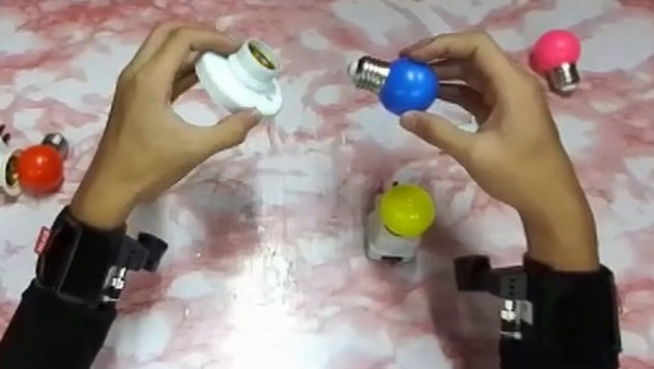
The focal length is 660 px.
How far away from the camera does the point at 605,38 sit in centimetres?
79.1

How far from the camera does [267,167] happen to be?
662mm

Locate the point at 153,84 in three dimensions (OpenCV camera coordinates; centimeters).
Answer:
(-12.0, -7.0, 44.7)

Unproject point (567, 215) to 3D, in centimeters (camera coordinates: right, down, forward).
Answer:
(15.5, 1.9, 47.8)

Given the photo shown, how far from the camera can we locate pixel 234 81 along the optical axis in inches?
18.92

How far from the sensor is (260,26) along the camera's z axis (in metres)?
0.738

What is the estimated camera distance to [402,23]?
2.512ft

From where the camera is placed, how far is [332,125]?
693 millimetres

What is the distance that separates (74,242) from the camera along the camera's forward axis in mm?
428

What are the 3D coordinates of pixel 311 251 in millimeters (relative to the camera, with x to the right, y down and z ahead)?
(-16, 61, 629)

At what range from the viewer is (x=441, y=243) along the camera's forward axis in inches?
25.61

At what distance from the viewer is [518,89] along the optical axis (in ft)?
1.541
